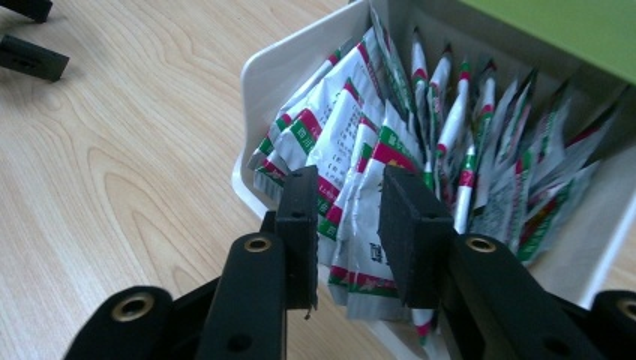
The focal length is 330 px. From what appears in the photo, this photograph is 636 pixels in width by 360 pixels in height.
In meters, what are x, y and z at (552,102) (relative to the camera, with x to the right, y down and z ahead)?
(0.112, -0.037, 0.154)

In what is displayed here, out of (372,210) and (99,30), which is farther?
(99,30)

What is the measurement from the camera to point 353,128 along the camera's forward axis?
151 mm

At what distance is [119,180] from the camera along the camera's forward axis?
0.728 ft

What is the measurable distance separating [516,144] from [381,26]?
86 millimetres

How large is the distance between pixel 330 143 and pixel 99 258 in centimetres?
15.6

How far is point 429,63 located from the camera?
198mm

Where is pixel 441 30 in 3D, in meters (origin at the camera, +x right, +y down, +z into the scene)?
(0.073, -0.087, 0.190)

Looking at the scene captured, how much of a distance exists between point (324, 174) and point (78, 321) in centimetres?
15.4

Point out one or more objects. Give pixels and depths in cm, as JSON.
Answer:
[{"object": "white wall", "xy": [291, 59], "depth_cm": 14.7}]

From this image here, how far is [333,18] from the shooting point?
0.493 ft

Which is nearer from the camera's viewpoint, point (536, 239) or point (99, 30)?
point (536, 239)

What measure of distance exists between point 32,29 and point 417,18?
1.162 ft

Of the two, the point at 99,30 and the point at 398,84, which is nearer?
the point at 398,84

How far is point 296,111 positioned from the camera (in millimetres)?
145

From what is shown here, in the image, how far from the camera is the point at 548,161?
130mm

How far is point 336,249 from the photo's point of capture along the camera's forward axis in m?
0.13

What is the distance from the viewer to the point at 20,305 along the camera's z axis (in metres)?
0.17
